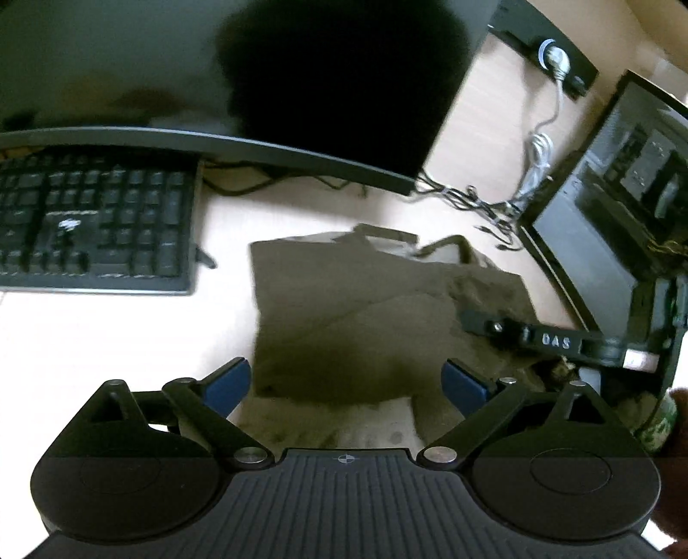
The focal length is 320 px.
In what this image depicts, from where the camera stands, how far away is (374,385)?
0.224 meters

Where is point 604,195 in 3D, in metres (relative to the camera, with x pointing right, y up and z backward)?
(0.435, 0.154, -0.398)

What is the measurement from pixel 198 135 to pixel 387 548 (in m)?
0.263

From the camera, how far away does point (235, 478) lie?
0.053 metres

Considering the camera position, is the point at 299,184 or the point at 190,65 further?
the point at 299,184

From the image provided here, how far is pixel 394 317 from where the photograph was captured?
24.8 centimetres

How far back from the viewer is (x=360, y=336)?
233 mm

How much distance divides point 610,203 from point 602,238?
0.208ft

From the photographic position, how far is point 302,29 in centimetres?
17.4

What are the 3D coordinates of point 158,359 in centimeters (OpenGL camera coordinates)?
(-13.5, -5.2, -20.3)

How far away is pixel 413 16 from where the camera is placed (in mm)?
177

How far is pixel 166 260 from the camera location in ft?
0.722

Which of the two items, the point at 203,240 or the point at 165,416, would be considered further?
the point at 203,240

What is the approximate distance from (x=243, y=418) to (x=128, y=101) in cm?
24.6

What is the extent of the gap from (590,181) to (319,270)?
0.504 m

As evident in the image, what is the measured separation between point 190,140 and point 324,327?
0.179 metres

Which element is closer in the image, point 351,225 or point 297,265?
point 297,265

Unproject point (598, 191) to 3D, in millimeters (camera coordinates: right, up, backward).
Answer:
(430, 163, -407)

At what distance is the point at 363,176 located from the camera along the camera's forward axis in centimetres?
27.0

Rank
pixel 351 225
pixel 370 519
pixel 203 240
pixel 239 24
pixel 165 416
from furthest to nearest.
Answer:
1. pixel 351 225
2. pixel 203 240
3. pixel 239 24
4. pixel 165 416
5. pixel 370 519

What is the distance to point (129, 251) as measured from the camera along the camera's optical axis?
0.685ft

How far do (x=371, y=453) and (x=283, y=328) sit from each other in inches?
6.72

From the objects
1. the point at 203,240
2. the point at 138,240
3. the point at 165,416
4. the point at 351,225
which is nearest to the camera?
the point at 165,416
